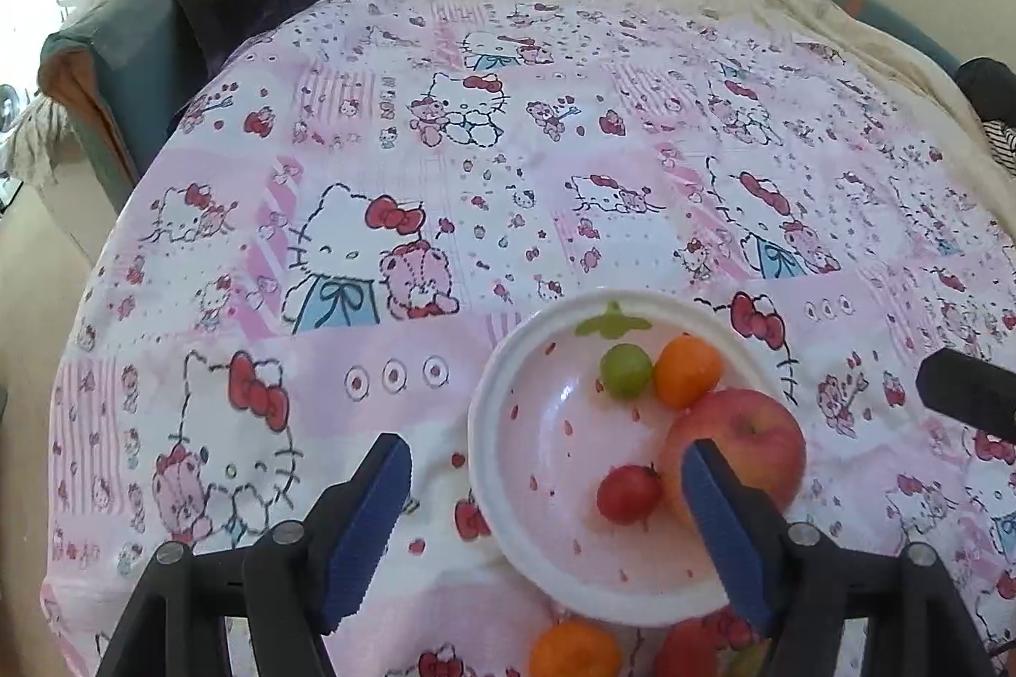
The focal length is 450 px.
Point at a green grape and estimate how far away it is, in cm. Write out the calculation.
Position in the image: (626, 370)
Opposite edges: (626, 343), (626, 400)
Size in the image = 400 − 343 = 57 px
Physical size ≈ 3.4 cm
Depth = focal length × physical size / size in the image = 450 × 3.4 / 57 = 26.8 cm
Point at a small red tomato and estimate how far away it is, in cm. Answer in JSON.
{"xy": [627, 493], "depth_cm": 21.3}
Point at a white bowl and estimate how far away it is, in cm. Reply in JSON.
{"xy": [488, 442], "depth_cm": 22.0}
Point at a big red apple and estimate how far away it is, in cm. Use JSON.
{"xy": [749, 442], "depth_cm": 18.8}
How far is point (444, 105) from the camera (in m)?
0.379
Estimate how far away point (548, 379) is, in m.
0.260
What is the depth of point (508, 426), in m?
0.236
